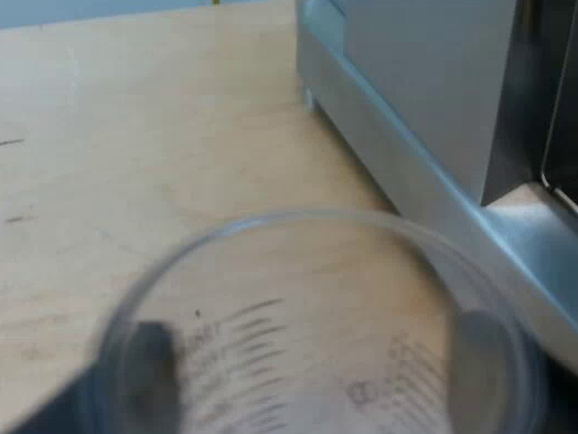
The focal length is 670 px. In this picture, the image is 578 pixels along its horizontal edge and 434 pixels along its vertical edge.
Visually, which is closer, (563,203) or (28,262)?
(563,203)

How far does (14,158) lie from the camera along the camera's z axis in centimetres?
31.5

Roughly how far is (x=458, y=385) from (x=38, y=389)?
0.15m

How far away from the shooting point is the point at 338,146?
0.32 metres

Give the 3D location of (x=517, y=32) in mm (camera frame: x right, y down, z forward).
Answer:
(60, -48, 176)

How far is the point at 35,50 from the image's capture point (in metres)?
0.41

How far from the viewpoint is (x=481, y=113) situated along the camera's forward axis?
0.20 metres

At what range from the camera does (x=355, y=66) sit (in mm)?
280

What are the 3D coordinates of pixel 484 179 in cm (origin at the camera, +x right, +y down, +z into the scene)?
(5.8, -1.1, 19.9)

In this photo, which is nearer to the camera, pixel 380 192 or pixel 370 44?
pixel 370 44

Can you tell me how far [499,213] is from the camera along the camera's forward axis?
0.20 metres

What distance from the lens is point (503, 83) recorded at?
183mm

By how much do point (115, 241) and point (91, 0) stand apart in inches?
28.46

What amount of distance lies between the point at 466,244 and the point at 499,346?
11.6cm

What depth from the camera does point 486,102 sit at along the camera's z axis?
0.19 metres

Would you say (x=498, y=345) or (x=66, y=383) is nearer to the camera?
(x=498, y=345)

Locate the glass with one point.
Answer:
(319, 378)

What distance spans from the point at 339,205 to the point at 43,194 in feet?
0.42
